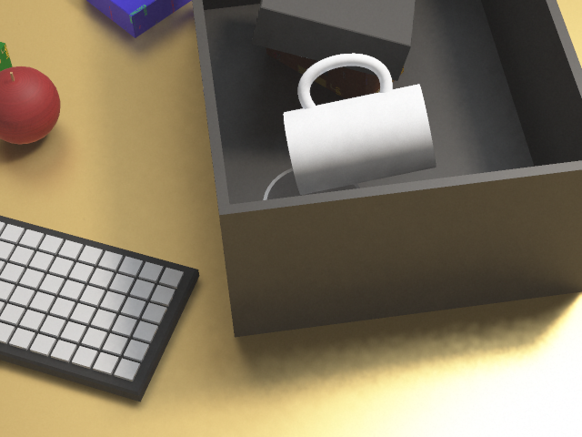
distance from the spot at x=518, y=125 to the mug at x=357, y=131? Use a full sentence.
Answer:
A straight line from the spot at x=518, y=125 to the mug at x=357, y=131 would be 25.3 centimetres long.
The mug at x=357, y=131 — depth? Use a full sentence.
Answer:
Relative to the camera, the mug at x=357, y=131 sits at a depth of 101.6 centimetres.
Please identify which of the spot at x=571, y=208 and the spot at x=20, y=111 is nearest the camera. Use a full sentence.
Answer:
Looking at the spot at x=571, y=208 and the spot at x=20, y=111, the camera sits closer to the spot at x=571, y=208.
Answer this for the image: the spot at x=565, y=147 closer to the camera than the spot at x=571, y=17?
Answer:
Yes
